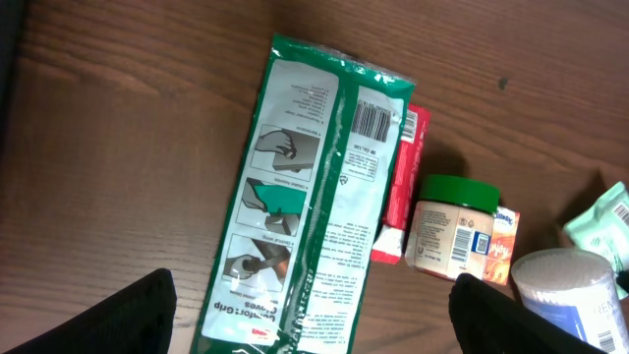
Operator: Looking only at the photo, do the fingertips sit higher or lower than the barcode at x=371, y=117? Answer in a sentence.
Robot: The fingertips are lower in the photo.
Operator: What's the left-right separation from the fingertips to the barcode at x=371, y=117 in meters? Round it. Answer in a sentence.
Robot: Laterally, the barcode at x=371, y=117 lies away from the gripper tips by 0.05 meters to the right.
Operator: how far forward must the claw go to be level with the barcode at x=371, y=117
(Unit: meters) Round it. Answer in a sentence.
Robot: The remaining forward travel before the fingers are even with the barcode at x=371, y=117 is 0.21 meters.
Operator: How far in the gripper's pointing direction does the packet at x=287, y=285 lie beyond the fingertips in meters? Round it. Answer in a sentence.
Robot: Projected onto the approach axis, the distance from the fingertips to the packet at x=287, y=285 comes to 0.13 meters.
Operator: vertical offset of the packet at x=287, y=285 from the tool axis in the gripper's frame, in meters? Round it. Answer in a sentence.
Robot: The TCP, moving up or down in the gripper's own frame to center on the packet at x=287, y=285, needs to go 0.12 meters down.
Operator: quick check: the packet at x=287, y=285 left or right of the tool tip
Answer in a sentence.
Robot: Aligning the TCP with the packet at x=287, y=285 requires a shift to the left.
